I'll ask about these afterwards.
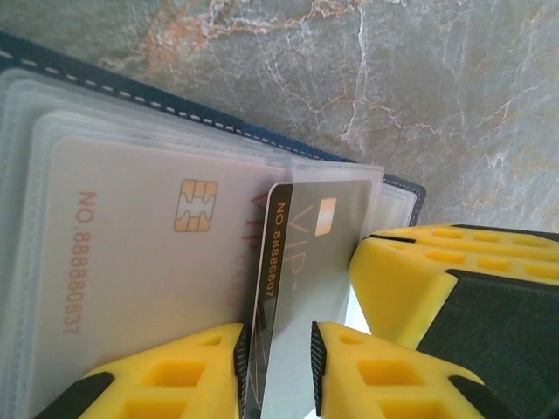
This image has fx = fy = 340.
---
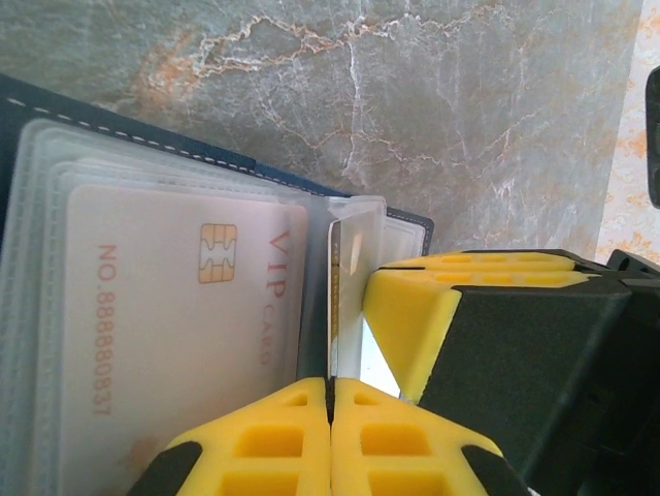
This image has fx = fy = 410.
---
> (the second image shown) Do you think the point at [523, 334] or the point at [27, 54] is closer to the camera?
the point at [27, 54]
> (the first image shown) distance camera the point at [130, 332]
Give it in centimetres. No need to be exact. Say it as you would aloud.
seven centimetres
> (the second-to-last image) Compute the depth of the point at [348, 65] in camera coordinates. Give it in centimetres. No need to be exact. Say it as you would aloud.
eleven centimetres
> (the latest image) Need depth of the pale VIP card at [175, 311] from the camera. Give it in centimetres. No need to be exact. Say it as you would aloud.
nine centimetres
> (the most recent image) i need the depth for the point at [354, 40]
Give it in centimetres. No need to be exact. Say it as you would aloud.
twelve centimetres
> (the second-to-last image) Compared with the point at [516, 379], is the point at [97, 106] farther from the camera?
no
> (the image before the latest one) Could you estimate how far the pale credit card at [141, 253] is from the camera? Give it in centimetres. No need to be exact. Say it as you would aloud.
seven centimetres
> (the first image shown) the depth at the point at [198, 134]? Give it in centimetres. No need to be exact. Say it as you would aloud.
eight centimetres
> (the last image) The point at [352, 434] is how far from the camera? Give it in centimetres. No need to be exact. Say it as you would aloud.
seven centimetres
